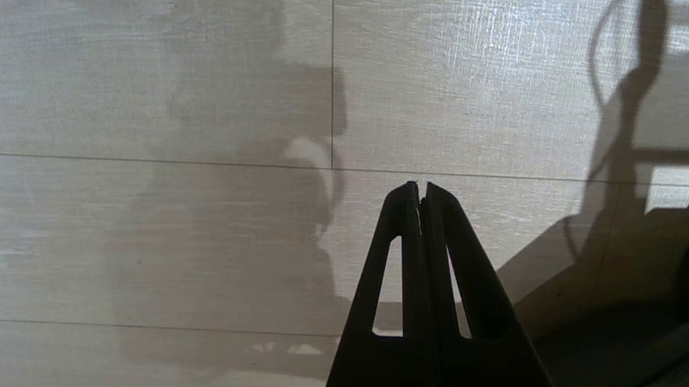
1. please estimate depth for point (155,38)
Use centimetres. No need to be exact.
43 cm
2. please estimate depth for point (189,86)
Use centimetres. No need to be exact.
44 cm
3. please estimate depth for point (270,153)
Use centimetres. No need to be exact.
45 cm
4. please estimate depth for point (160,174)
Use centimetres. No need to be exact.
47 cm
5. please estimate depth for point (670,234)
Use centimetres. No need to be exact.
44 cm
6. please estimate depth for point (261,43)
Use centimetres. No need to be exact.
42 cm
